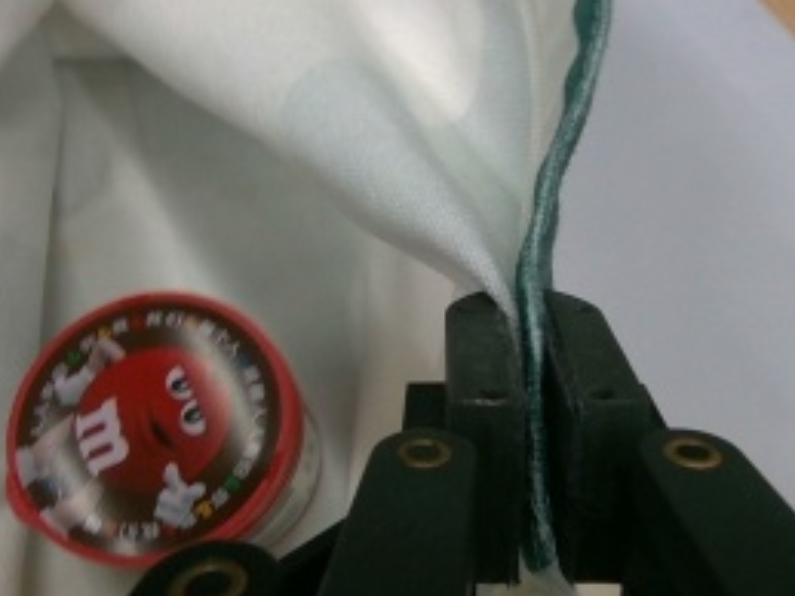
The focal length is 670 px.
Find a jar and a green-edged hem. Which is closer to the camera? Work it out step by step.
Jar: pixel (155, 428), depth: about 15.0 cm
Green-edged hem: pixel (532, 342), depth: about 9.8 cm
Compare the depths: 9.8 < 15.0
Answer: green-edged hem
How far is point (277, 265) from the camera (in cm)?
24.5
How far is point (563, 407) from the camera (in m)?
0.083
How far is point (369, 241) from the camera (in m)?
0.249
